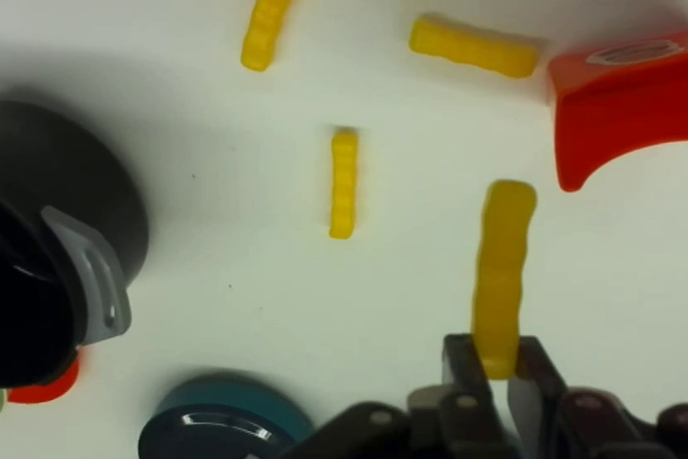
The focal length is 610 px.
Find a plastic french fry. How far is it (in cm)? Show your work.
Location: (455, 42)
Opposite edges: (412, 31), (537, 64)
Apparent size = √((537 − 412)² + (64 − 31)²) = 129 px
Physical size ≈ 5.4 cm
Distance from the camera = focal length × physical size ÷ apparent size = 610 × 5.4 ÷ 129 = 25.5 cm
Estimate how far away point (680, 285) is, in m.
0.322
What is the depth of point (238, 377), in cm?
38.6
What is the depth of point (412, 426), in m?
0.127
